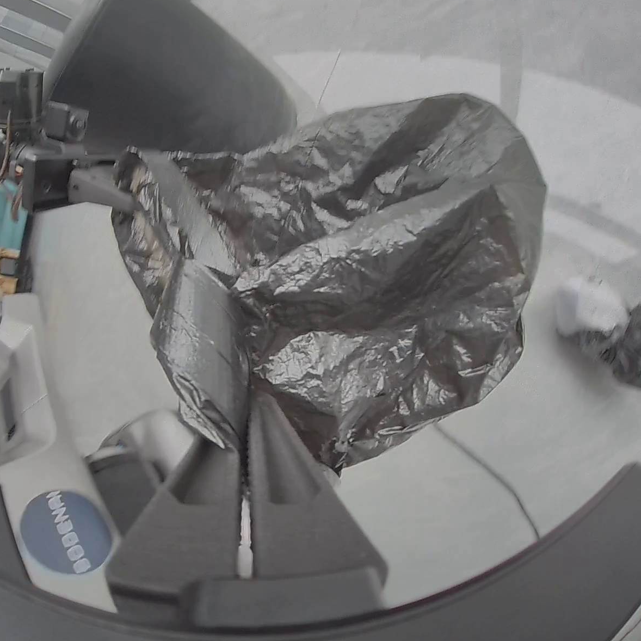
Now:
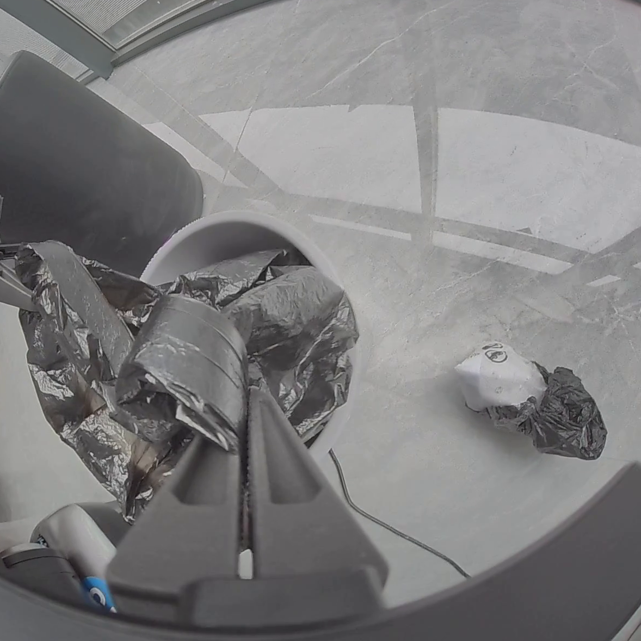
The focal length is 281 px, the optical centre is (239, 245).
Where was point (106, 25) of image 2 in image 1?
out of view
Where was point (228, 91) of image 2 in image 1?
[319, 19]
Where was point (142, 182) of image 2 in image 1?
[246, 94]
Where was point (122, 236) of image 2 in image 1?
[224, 146]
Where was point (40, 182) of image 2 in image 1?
[154, 81]
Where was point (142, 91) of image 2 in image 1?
[218, 21]
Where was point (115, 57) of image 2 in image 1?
out of view
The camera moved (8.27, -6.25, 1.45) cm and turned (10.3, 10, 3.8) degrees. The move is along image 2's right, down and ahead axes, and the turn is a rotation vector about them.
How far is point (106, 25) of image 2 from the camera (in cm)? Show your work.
Same point in image 1: out of view, so can't triangulate
Depth by eye ≈ 105.6 cm
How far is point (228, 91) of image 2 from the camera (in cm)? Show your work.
Same point in image 1: (319, 19)
Lens distortion: too large to triangulate
Depth by eye ≈ 65.0 cm
